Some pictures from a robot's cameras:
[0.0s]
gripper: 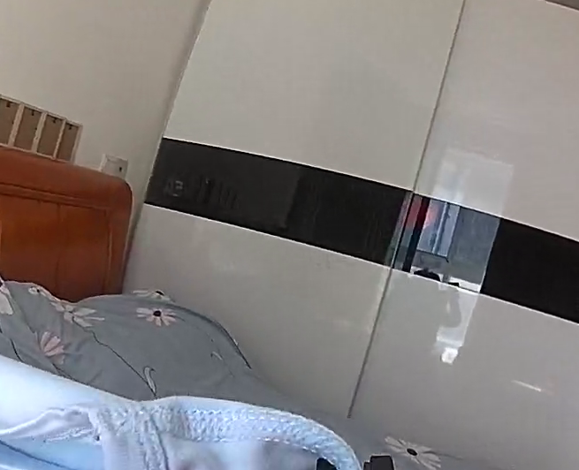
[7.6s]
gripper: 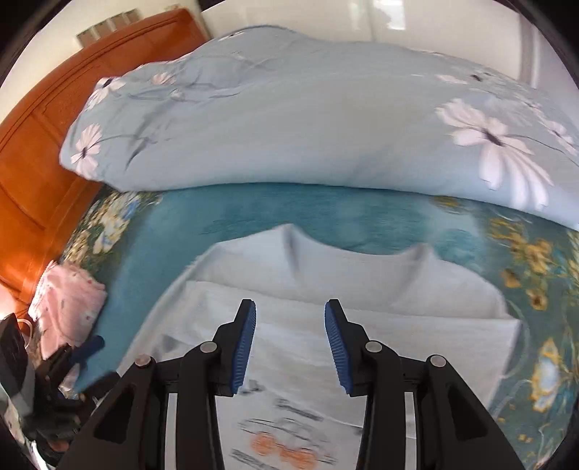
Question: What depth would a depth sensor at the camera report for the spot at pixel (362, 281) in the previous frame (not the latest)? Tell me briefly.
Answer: Close to 1.95 m.

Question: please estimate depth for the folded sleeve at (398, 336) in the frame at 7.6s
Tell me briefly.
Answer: The camera is 0.17 m from the folded sleeve at (398, 336) in the frame at 7.6s.

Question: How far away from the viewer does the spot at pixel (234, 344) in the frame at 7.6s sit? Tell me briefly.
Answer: The depth is 0.08 m.

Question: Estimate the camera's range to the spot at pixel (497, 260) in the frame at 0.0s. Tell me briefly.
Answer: Estimated at 1.83 m.

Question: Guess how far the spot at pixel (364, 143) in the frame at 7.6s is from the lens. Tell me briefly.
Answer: Somewhere near 0.24 m.

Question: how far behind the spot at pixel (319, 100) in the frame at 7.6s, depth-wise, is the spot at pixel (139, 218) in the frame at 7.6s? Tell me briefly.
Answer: Just about 0.07 m.

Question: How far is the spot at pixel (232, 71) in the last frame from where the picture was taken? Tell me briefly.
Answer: Its depth is about 0.54 m.

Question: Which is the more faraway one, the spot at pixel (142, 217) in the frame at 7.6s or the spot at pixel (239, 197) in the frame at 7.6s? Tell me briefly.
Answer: The spot at pixel (142, 217) in the frame at 7.6s is the farther one.

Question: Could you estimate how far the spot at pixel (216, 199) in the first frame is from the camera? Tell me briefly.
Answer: It's roughly 2.16 m from the lens.

